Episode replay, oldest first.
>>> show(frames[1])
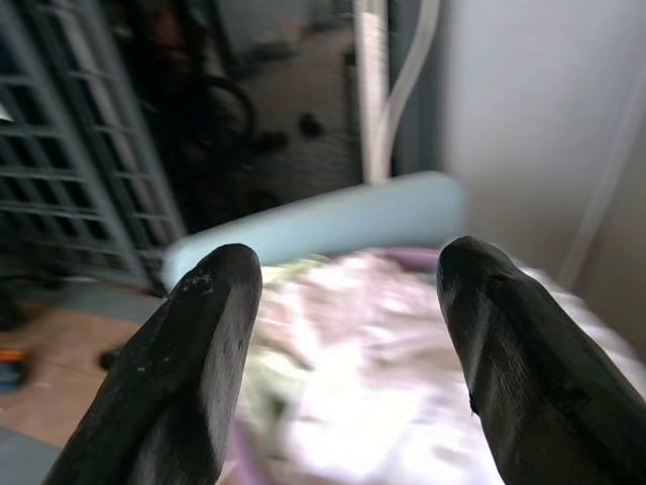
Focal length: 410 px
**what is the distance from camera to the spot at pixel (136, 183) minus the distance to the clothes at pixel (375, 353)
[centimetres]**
70.7 centimetres

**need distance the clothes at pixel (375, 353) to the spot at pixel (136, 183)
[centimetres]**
90.1 centimetres

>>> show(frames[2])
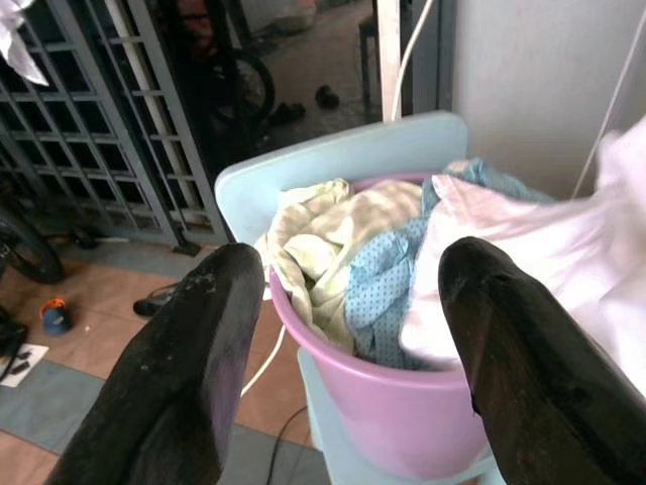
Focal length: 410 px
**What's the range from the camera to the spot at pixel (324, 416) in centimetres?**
58.6 centimetres

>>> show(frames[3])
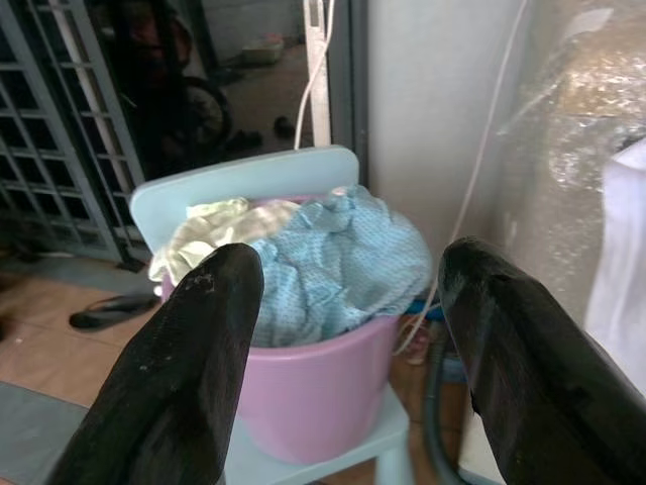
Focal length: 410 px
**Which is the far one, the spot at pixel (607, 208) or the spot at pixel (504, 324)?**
The spot at pixel (607, 208)

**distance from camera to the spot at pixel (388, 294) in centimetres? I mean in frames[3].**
46.6 centimetres

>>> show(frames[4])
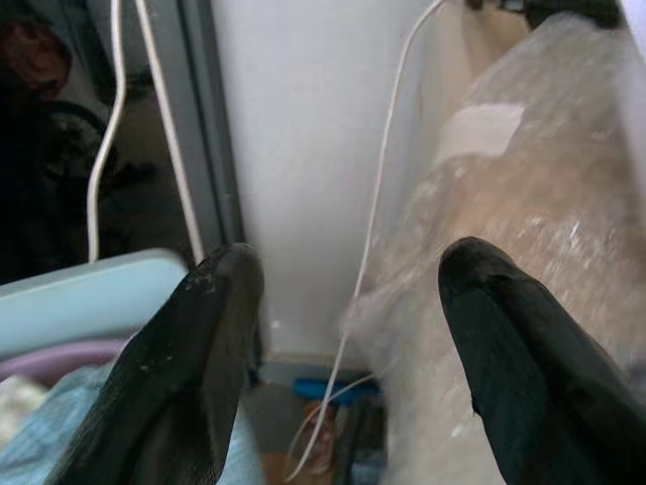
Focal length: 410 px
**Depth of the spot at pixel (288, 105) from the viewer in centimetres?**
67.2 centimetres

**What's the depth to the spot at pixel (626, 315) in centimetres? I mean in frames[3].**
38.0 centimetres

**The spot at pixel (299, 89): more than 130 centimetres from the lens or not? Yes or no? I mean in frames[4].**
No

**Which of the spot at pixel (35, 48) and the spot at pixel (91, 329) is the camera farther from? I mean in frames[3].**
The spot at pixel (91, 329)

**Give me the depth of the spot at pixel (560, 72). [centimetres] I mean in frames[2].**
77.1 centimetres

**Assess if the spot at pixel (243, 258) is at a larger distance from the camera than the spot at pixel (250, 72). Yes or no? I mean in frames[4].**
No

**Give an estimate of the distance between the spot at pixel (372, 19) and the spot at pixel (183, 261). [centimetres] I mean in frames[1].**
49.4 centimetres

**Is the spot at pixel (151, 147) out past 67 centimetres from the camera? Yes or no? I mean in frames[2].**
Yes

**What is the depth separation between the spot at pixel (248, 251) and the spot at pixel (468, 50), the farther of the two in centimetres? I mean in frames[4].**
25.4 centimetres

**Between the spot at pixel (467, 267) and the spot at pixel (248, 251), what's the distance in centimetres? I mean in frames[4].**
4.9 centimetres

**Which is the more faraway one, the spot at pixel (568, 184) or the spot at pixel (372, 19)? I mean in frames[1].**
The spot at pixel (568, 184)

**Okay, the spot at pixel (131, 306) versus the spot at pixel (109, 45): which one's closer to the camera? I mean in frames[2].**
The spot at pixel (109, 45)

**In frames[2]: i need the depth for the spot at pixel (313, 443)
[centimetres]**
88.7 centimetres

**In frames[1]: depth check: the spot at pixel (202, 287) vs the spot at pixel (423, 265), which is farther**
The spot at pixel (423, 265)

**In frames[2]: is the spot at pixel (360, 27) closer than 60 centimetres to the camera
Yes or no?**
No

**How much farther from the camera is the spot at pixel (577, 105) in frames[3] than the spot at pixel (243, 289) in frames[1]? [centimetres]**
24.2 centimetres

